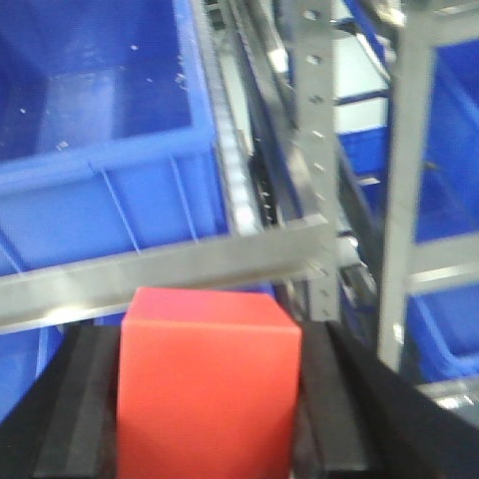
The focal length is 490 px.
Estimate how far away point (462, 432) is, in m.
0.070
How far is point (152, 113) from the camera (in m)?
0.790
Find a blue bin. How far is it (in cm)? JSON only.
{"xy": [49, 129], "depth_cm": 79.7}
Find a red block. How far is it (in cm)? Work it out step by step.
Pixel: (209, 358)
Endpoints: (119, 382), (296, 391)
Span in pixels = sqrt((296 - 119)^2 + (391 - 382)^2) = 177 px
Real span: about 3.1 cm
Distance = focal length * real span / span in pixels = 490 * 3.1 / 177 = 8.6 cm
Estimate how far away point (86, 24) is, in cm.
82.3
